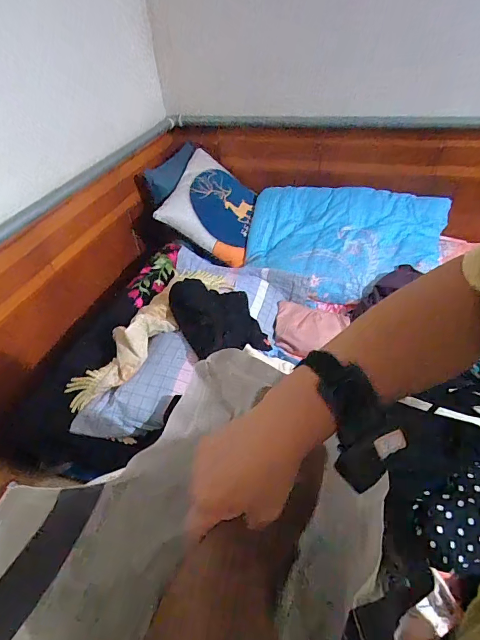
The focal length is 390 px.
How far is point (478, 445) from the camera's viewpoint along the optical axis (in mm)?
705

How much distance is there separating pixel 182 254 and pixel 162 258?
7.8 centimetres

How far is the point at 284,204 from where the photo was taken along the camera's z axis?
1271 mm

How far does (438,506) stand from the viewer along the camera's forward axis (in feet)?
2.12

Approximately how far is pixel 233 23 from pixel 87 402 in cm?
86.6

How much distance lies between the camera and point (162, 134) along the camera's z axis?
4.168 feet

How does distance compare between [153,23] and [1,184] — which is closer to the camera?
[1,184]

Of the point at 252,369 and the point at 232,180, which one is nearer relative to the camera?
the point at 252,369

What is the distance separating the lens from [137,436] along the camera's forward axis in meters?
0.89

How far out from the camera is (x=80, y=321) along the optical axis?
3.375 ft

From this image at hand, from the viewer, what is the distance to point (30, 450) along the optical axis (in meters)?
0.91

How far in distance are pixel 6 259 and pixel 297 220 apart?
2.744ft

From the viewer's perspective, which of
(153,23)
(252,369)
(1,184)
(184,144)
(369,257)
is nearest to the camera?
(252,369)

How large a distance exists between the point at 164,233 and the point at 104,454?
27.40 inches

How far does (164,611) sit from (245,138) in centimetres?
127.3

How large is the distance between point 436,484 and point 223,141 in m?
1.19

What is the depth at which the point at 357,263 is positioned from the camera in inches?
46.15

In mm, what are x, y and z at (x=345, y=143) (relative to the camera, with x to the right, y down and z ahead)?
(328, -551, 1212)

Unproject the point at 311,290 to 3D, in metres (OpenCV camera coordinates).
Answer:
(0.214, -0.089, 1.167)

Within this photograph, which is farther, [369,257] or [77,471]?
[369,257]

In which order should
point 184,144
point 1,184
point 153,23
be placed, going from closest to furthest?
point 1,184
point 153,23
point 184,144

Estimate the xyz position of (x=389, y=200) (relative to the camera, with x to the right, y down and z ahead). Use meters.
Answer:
(0.478, -0.382, 1.247)

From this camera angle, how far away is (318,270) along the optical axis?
1172 mm
